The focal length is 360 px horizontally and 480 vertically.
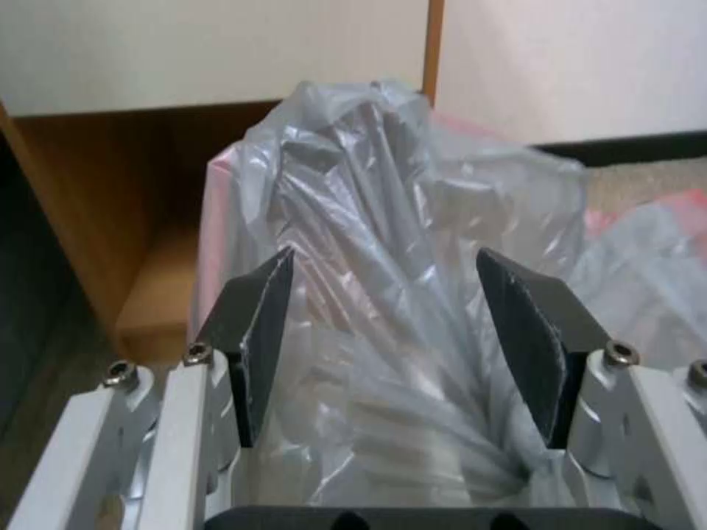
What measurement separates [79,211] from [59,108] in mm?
116

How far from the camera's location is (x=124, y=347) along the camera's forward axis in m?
0.46

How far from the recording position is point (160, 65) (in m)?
0.29

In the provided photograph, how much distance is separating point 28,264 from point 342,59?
489 millimetres

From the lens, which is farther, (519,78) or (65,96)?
(519,78)

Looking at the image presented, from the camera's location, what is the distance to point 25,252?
0.48 meters

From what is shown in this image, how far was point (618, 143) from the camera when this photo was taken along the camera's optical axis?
75.3 centimetres

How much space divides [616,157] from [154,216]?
91.2 centimetres

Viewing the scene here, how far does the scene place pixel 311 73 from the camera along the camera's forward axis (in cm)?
30.6

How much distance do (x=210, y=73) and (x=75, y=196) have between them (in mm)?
213

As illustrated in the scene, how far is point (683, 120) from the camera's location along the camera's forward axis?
0.74 meters

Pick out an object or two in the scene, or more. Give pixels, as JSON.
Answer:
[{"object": "film", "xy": [384, 183]}]

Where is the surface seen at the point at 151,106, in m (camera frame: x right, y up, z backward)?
(-0.177, 0.103, -0.309)

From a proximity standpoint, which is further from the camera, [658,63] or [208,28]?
[658,63]

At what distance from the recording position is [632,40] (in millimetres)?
652

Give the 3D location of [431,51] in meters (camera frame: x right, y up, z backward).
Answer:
(0.066, 0.137, -0.309)

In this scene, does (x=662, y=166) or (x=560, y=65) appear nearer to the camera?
(x=560, y=65)

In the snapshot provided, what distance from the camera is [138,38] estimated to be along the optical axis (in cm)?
28.1
